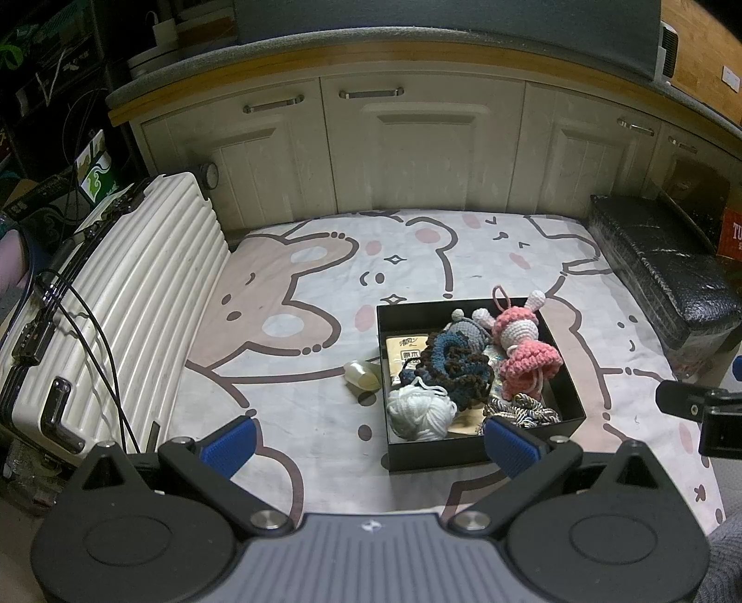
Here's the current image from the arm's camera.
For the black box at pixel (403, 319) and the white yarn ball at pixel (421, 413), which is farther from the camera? The black box
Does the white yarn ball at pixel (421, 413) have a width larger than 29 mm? Yes
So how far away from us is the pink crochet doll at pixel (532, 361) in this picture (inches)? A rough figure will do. Approximately 12 in
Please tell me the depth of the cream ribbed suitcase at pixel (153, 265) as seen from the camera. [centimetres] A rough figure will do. Approximately 39 cm
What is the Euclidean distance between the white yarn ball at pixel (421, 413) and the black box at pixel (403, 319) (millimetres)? Approximately 152 mm
